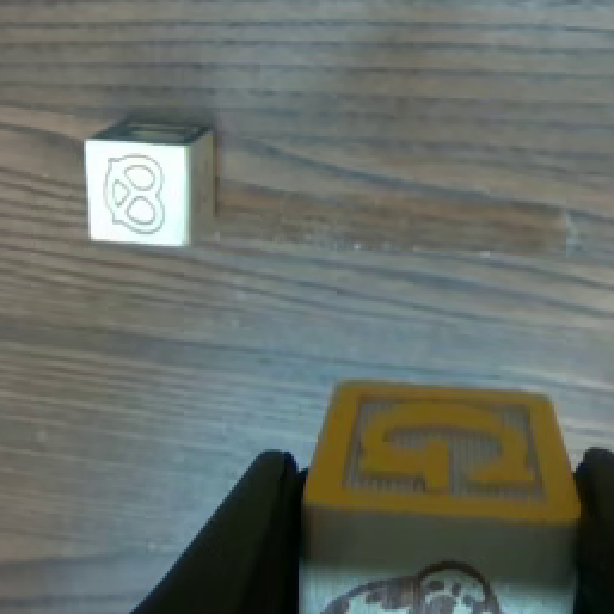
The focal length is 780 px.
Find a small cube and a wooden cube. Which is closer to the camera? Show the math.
Small cube: at (151, 177), depth: about 22.2 cm
Wooden cube: at (443, 495), depth: about 8.0 cm
Comparison: 8.0 < 22.2
Answer: wooden cube
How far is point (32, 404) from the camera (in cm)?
27.8
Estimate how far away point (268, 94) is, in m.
0.244
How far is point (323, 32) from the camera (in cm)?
23.9
